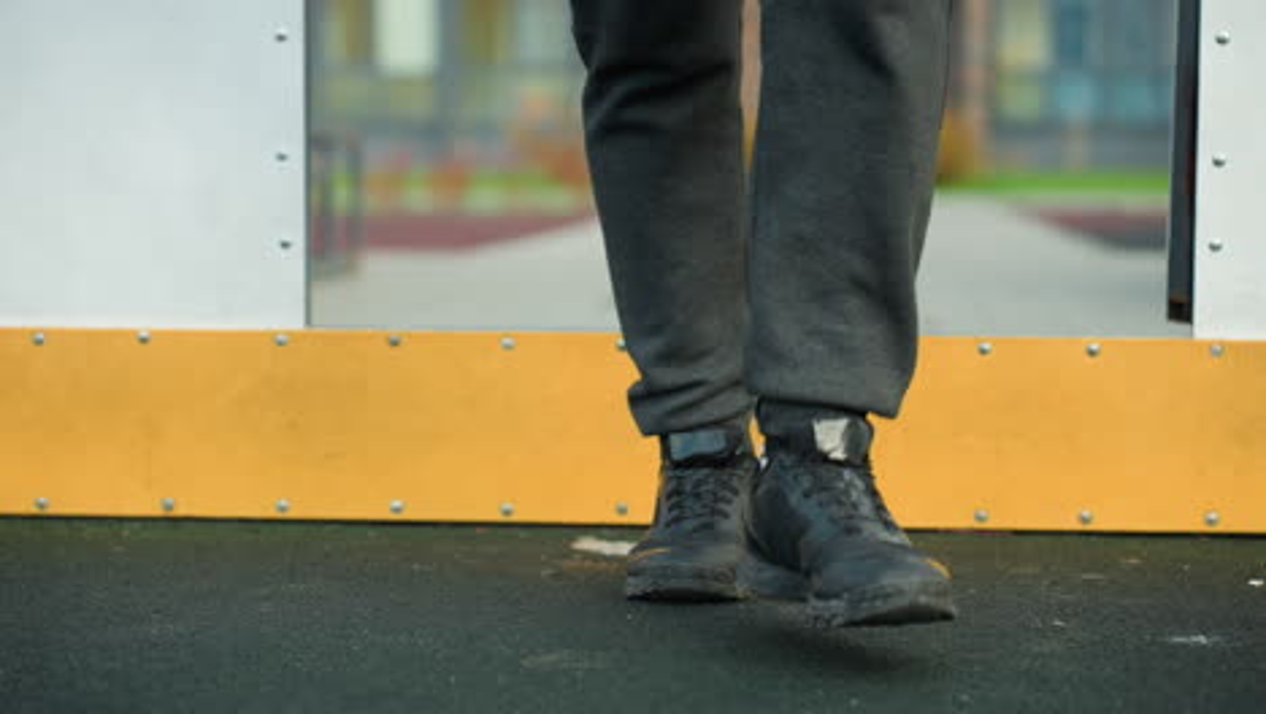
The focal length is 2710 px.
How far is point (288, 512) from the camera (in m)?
3.037
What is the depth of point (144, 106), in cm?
304.6
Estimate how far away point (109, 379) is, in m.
3.029
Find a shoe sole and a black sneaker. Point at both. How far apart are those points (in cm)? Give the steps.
Shoe sole: pixel (885, 607), depth ≈ 221.8 cm
Black sneaker: pixel (842, 531), depth ≈ 233.0 cm
Difference across the image ≈ 6.1 cm
Depth difference = 233.0 - 221.8 = 11.2 cm
Total distance = sqrt(difference across the image^2 + depth difference^2) = sqrt(6.1^2 + 11.2^2) = 12.8 cm
